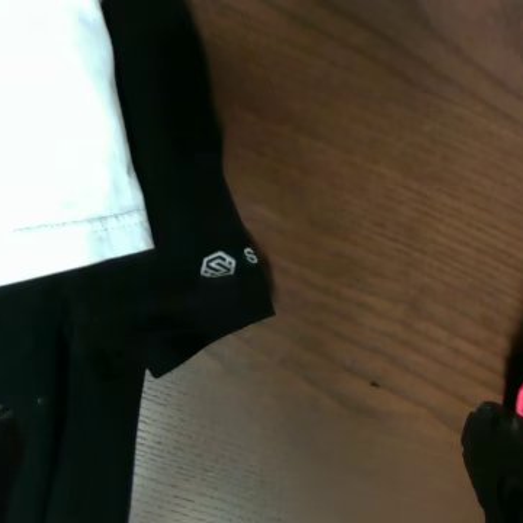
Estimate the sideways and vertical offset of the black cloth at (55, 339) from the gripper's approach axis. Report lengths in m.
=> 0.096 meters to the left; 0.068 meters down.
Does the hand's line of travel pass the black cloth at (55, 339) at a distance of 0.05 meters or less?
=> No.
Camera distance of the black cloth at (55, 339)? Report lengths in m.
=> 0.239 meters.
